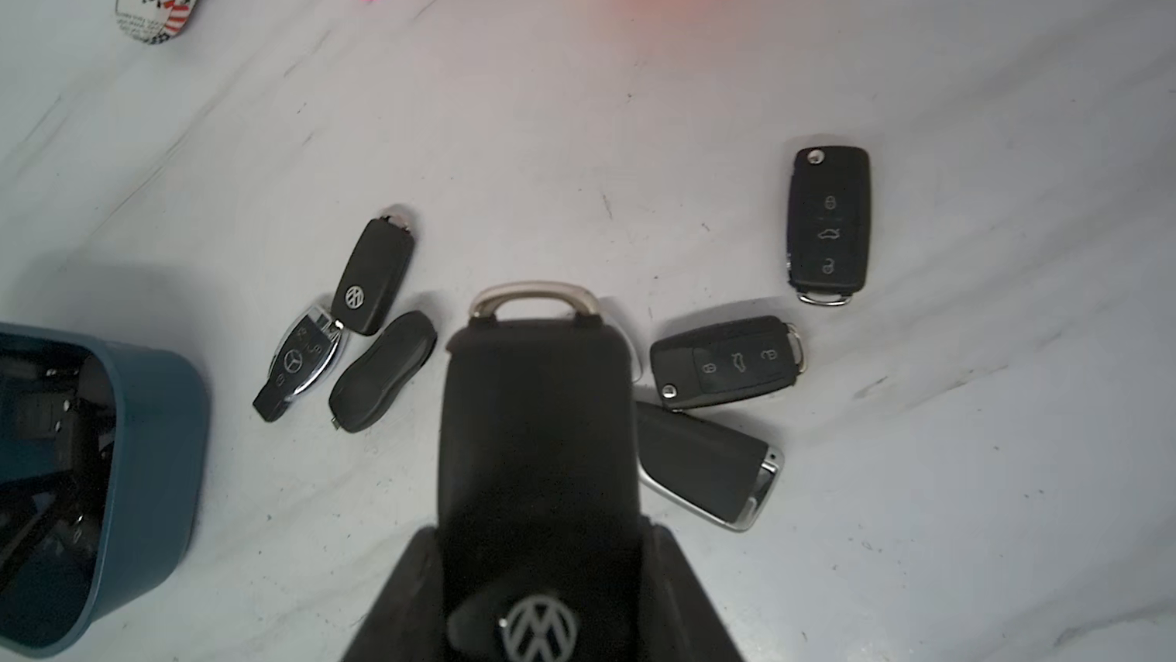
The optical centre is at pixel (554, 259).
Report the vector from the camera to the car key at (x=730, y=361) as three numbers in inches, with axes x forward, y right, z down.
(9.6, 3.5, 1.7)
